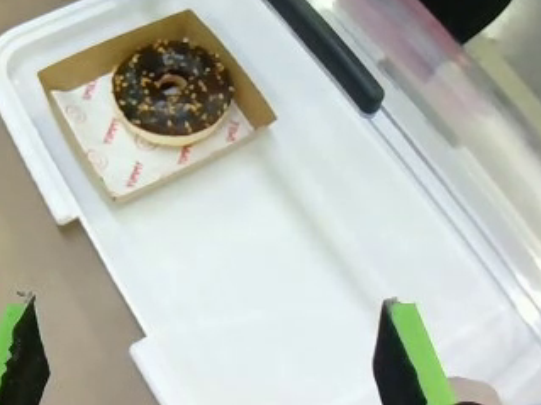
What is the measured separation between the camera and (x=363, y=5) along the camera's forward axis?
327 mm

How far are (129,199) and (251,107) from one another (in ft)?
0.40

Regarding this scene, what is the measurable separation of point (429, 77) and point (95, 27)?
30.0 centimetres

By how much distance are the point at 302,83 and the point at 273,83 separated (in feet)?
0.08

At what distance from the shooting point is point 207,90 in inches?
18.26

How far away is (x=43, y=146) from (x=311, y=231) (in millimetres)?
208

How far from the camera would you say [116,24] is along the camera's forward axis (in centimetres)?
49.4

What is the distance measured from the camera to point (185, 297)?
1.382ft

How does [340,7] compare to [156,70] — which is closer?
[340,7]

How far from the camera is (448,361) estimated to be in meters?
0.43

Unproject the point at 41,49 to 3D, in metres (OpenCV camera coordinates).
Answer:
(-0.187, -0.124, 0.469)

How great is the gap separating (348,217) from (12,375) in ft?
1.24

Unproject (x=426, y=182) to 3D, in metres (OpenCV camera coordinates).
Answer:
(0.072, -0.009, 0.280)

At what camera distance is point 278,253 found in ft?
1.47

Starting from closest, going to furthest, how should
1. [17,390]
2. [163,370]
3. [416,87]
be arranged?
1. [17,390]
2. [416,87]
3. [163,370]

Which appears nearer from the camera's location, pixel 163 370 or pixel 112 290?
pixel 163 370

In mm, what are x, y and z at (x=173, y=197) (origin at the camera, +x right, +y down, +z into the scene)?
(-71, -3, 453)

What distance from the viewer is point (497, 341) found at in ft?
1.47

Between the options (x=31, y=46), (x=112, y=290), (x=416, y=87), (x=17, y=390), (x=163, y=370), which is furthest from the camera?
(x=31, y=46)

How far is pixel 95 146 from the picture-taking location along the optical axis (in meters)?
0.45

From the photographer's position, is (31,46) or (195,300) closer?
(195,300)

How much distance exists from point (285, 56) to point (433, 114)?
0.25 meters

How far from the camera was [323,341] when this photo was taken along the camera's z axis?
42.6 centimetres
